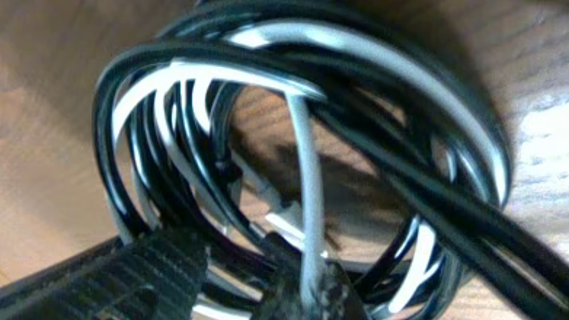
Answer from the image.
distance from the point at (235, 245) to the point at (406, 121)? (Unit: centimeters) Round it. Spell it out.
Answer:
Seven centimetres.
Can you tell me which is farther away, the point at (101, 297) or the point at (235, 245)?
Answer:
The point at (235, 245).
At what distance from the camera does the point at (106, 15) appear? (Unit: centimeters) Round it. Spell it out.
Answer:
Thirteen centimetres.
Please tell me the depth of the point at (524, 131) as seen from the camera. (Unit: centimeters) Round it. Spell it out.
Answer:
Nine centimetres.
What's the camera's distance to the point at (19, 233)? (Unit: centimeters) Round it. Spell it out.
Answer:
Forty-four centimetres.
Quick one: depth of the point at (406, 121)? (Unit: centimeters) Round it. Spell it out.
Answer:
Eight centimetres.
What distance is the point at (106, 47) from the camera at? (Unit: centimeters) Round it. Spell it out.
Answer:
Fourteen centimetres.
